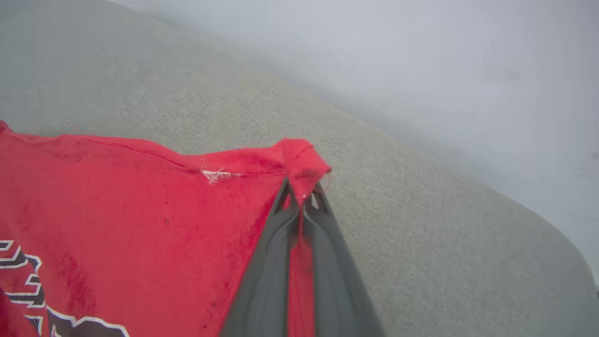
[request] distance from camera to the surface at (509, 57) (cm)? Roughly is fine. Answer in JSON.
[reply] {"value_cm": 32}
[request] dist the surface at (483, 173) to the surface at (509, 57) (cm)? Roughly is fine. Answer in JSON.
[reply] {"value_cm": 25}
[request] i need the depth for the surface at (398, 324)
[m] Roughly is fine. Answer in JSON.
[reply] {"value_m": 0.21}
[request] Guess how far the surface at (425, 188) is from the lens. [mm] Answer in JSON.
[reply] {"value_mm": 290}
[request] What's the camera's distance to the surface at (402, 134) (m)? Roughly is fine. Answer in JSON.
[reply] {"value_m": 0.52}
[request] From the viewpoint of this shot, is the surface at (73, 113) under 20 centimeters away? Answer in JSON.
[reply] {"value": false}
